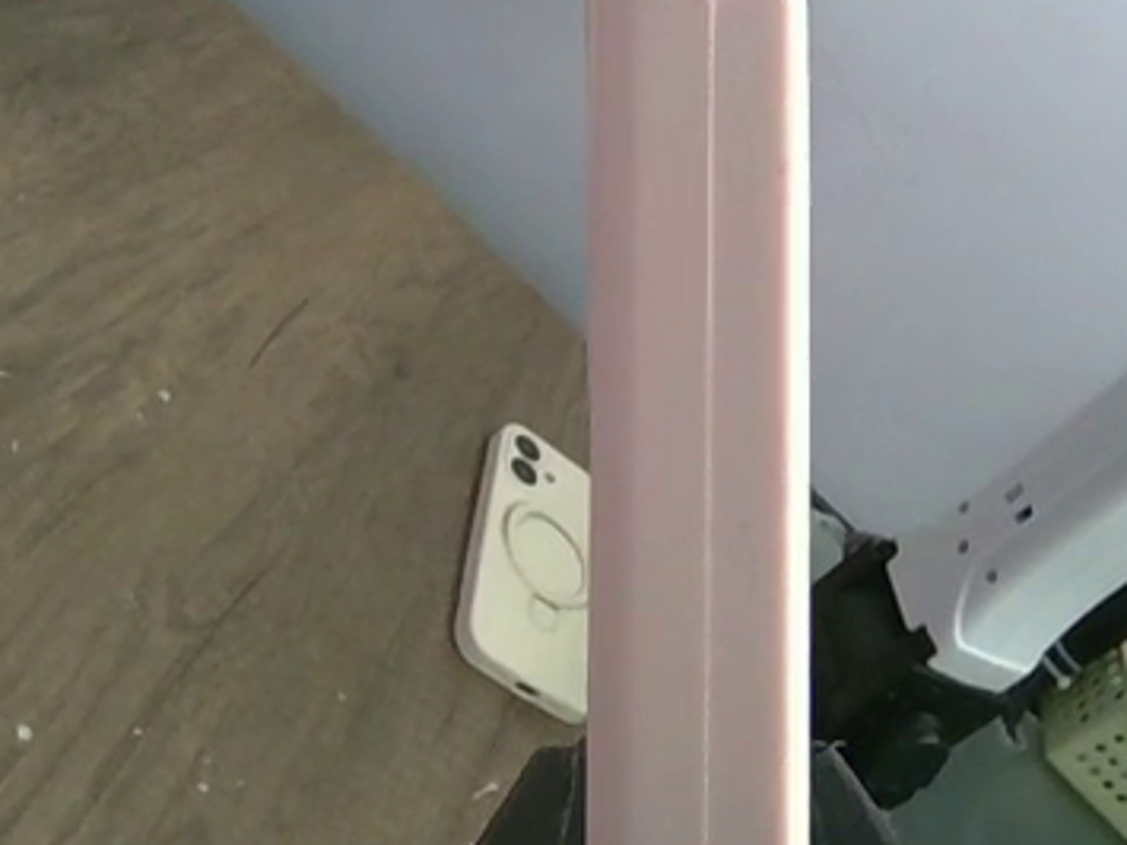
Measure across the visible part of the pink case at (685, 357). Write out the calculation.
Physical size ~ 1.2 cm
Endpoints: (591, 357), (803, 359)
Size in the image = sqrt((803 - 591)**2 + (359 - 357)**2) = 212 px
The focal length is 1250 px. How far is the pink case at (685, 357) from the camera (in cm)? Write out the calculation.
Depth = focal length * physical size / size in the image = 1250 * 1.2 / 212 = 7.1 cm
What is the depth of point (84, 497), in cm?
42.9
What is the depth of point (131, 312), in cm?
50.0
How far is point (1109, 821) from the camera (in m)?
0.885
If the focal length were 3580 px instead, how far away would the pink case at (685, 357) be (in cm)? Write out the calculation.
Depth = focal length * physical size / size in the image = 3580 * 1.2 / 212 = 20.3 cm
